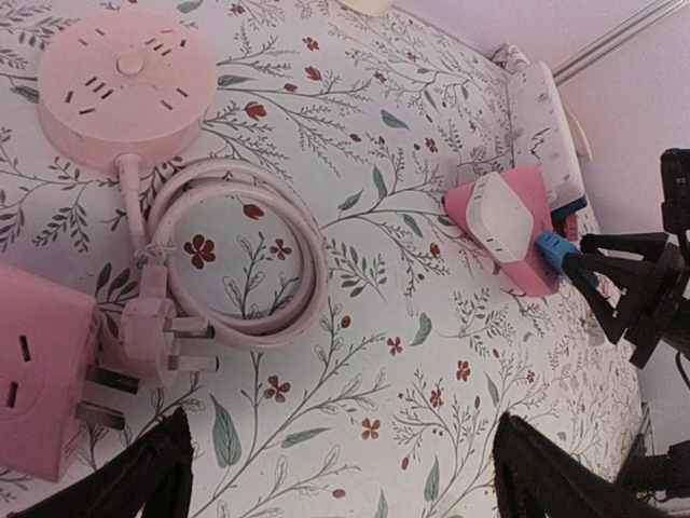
Give the depth of the point at (x=552, y=390) relative to the camera.
12.5 inches
Please determine whether the point at (x=167, y=399) is closer to the camera than the point at (x=175, y=417). (Y/N)
N
The point at (x=366, y=219) — depth?
9.7 inches
What's the depth to the point at (x=143, y=192)?
6.6 inches
Need the farther of the point at (x=43, y=230) and the point at (x=356, y=372) from the camera.
The point at (x=356, y=372)
What's the as-the-crow-flies distance from the point at (x=167, y=399) to the point at (x=175, y=417)?
2.7 inches
